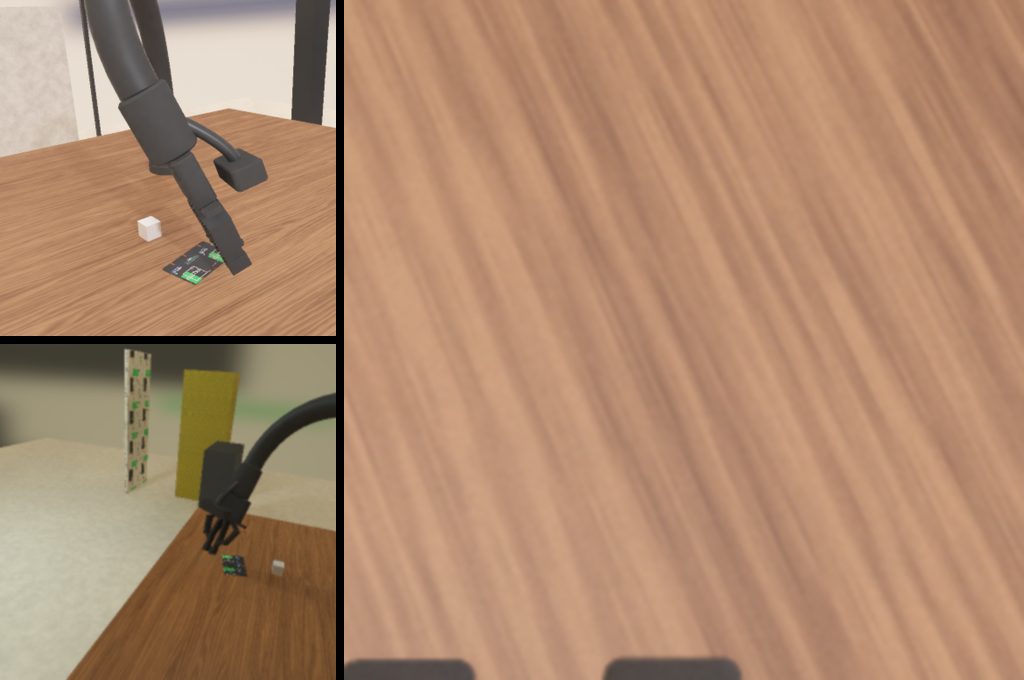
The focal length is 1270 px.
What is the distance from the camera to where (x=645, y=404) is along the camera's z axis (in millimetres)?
132

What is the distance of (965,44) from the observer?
0.489 feet

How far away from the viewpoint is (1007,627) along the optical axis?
0.426 feet

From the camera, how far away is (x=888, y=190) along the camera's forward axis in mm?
142

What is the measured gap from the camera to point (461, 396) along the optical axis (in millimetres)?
129
